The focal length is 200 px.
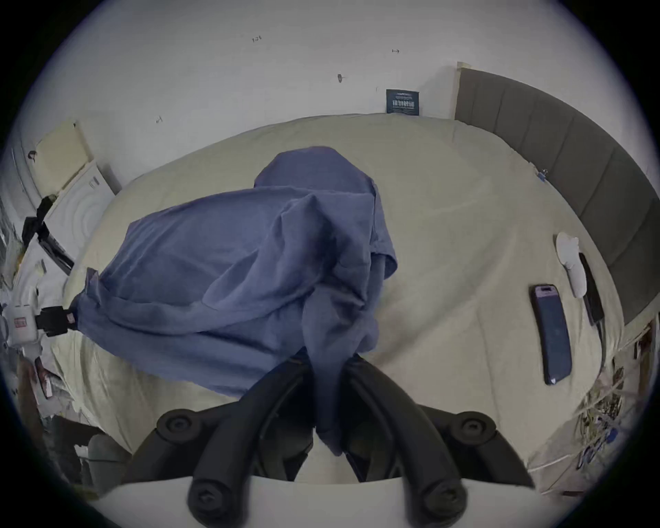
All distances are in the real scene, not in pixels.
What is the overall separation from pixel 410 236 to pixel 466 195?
0.173 m

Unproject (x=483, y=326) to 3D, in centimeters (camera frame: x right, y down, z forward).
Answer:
(17.6, 7.1, 17.2)

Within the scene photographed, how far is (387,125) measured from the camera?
55.3 cm

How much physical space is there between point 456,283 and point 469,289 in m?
0.019

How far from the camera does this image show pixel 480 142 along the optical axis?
431 millimetres

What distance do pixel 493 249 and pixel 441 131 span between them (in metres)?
0.541

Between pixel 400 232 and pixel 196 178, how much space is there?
1.884 ft

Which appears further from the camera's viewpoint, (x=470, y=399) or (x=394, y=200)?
(x=394, y=200)

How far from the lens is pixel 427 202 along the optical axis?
287mm

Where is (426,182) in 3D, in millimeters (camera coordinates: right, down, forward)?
(182, -156, 321)

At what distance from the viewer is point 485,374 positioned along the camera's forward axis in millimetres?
143

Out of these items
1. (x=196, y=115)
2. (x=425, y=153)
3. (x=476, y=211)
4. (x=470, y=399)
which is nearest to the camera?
(x=470, y=399)

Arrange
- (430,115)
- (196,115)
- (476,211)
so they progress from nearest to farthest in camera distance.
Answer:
(476,211) → (196,115) → (430,115)

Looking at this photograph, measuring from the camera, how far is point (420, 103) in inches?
27.90

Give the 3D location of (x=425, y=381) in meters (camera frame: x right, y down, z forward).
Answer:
(0.092, 0.114, 0.153)

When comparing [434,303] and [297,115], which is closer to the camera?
[434,303]

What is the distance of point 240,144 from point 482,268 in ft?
2.618

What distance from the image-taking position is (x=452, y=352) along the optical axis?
0.164 meters

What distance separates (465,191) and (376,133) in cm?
34.2

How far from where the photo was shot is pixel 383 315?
0.195 meters

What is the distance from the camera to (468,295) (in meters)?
0.195

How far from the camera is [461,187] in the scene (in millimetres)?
306
